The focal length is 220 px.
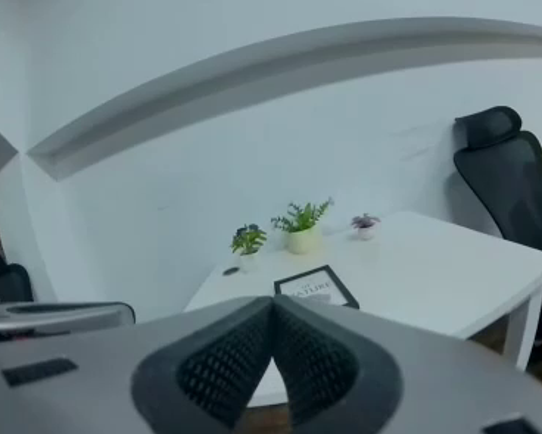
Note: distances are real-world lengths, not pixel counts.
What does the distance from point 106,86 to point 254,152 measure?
622mm

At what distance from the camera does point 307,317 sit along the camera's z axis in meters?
0.096

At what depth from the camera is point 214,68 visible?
0.678 meters

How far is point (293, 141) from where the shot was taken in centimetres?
81.2

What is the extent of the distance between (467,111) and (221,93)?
1135 mm

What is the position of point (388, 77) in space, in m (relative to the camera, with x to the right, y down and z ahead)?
(0.496, -0.571, 0.749)

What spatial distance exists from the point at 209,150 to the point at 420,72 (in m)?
0.979

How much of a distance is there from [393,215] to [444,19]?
882 millimetres

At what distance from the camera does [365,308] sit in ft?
1.298

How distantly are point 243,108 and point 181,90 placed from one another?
0.271 meters

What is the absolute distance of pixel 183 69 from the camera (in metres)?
0.623

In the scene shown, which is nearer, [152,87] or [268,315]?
[268,315]

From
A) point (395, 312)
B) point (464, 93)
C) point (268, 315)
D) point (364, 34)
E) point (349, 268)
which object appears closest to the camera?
point (268, 315)

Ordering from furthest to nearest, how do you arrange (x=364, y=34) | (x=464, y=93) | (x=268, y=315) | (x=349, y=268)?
(x=464, y=93) → (x=364, y=34) → (x=349, y=268) → (x=268, y=315)

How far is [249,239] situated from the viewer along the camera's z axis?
0.713 metres

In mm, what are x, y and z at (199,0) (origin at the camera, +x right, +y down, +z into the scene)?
(-261, -763, 549)

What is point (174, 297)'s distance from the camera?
0.952m

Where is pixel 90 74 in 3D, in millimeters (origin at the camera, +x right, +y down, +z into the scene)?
(-703, -525, 602)

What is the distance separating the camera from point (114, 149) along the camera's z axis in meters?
0.819

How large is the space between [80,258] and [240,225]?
0.866 m

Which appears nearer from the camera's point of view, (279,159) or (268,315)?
(268,315)

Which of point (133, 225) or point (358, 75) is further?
point (133, 225)

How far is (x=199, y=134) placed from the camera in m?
0.808
